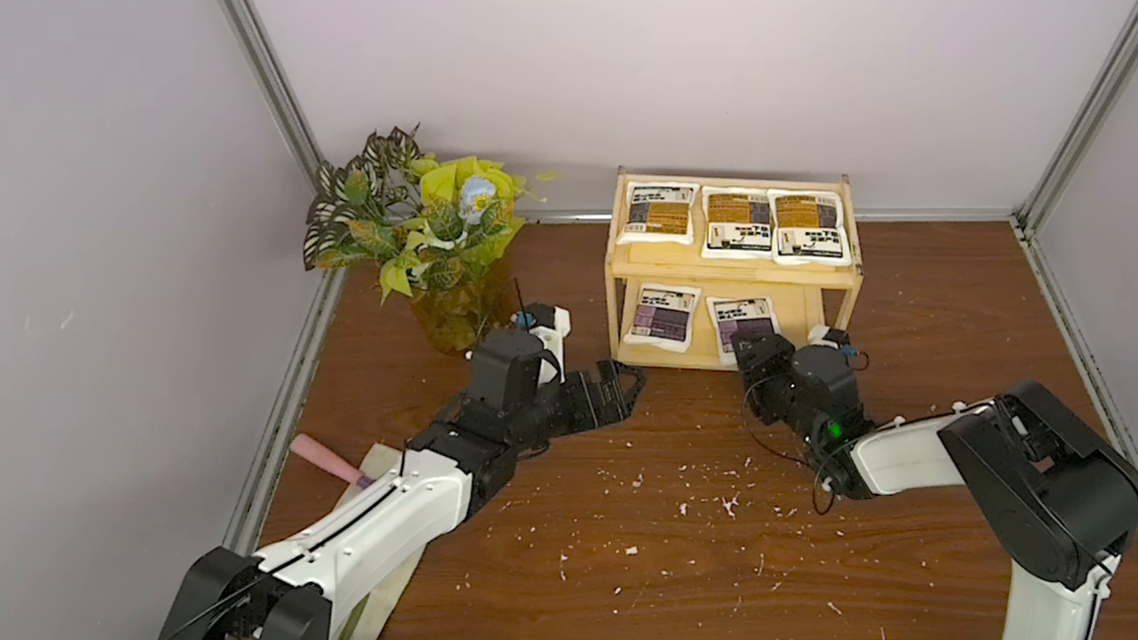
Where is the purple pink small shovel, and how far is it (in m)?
(324, 457), 0.946 m
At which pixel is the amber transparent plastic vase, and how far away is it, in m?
(456, 303), 1.079 m
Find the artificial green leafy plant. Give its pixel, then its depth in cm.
(389, 206), 101.9 cm
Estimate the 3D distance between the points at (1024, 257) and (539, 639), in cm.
95.2
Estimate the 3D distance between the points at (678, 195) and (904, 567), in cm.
53.4
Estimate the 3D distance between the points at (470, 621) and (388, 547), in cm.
37.1
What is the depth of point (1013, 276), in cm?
117.2
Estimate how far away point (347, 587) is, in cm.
48.0
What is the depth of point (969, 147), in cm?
115.7
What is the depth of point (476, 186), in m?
0.92
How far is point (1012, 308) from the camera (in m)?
1.13
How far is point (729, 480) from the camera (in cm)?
94.3
